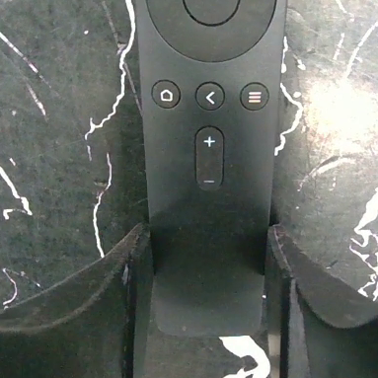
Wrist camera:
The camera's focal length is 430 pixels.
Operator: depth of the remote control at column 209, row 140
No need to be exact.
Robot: 122mm.
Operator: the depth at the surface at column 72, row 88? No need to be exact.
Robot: 132mm.
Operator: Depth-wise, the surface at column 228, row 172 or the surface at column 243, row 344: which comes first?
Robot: The surface at column 228, row 172.
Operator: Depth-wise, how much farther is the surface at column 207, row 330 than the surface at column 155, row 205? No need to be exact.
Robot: 23mm.
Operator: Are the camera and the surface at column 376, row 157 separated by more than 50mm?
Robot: Yes.
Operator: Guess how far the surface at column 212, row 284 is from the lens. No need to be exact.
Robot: 147mm.
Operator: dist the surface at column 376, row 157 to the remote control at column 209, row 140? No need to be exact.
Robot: 56mm.
